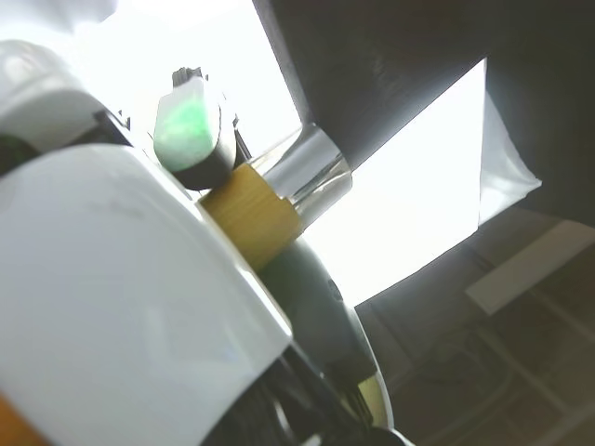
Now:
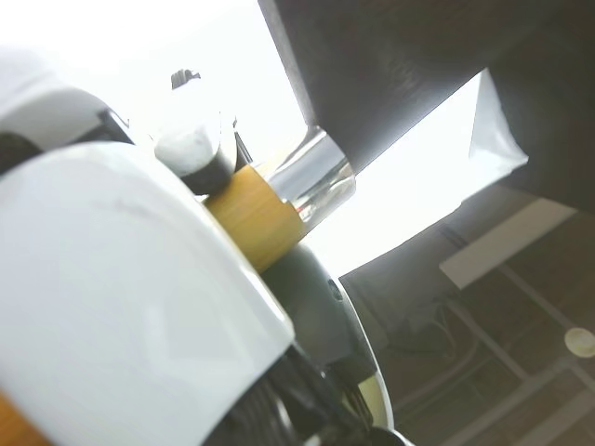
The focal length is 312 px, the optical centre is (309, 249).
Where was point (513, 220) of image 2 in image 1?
[541, 243]
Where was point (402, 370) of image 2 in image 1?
[430, 401]
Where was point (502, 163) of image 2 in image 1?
[516, 188]
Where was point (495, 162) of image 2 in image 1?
[509, 187]
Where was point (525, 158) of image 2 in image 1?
[538, 183]
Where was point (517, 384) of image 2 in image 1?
[557, 417]
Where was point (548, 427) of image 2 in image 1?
out of view
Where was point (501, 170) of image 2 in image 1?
[516, 194]
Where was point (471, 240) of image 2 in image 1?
[498, 264]
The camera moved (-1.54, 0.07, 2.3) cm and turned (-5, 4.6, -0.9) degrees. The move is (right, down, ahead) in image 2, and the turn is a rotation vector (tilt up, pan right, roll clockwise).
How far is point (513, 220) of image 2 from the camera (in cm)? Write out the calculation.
Same point in image 1: (541, 243)
Lens distortion: too large to triangulate
Depth by eye ≈ 169.5 cm
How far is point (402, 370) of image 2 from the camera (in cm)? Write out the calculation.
Same point in image 1: (430, 401)
Lens distortion: small
Without the rotation = (430, 401) rotated by (5, -4.6, 0.9) degrees = (396, 367)
Shift in x = 396 − 402 = -6 px, too small to triangulate
Depth by eye ≈ 196.3 cm
